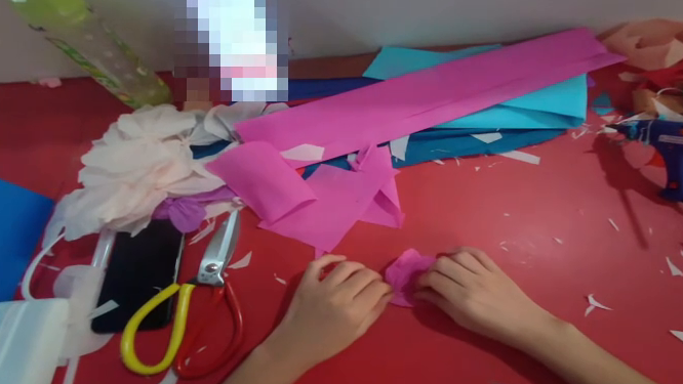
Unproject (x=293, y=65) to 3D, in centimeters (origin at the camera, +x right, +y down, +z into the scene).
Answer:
(-6.2, -23.1, 47.3)

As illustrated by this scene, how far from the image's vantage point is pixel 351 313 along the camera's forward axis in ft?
0.834

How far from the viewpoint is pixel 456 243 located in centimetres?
32.9

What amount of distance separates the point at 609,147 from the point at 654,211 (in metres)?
0.115

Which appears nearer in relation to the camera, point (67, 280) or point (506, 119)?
point (67, 280)

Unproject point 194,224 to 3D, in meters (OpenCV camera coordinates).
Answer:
(-0.160, 0.050, 0.373)

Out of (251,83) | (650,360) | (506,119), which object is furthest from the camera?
(251,83)

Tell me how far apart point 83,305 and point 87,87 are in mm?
434

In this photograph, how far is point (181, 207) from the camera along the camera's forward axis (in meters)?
0.386

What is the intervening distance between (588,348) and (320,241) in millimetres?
271

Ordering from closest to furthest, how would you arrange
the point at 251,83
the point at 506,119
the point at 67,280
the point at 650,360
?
the point at 650,360 → the point at 67,280 → the point at 506,119 → the point at 251,83

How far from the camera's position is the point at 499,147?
0.393m

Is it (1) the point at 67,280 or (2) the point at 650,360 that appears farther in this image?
(1) the point at 67,280

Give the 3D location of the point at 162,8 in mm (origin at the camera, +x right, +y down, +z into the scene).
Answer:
(-198, -273, 408)

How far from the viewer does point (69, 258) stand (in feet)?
1.274

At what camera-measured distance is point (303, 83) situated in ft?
1.457

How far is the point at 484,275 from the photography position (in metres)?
0.267

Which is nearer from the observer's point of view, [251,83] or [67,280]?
[67,280]

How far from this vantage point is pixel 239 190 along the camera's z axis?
389 millimetres

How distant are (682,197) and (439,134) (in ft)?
0.926

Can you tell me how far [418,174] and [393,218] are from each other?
0.083 metres

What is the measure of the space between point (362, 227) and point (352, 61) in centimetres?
30.8

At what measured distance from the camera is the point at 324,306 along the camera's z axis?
0.261 meters
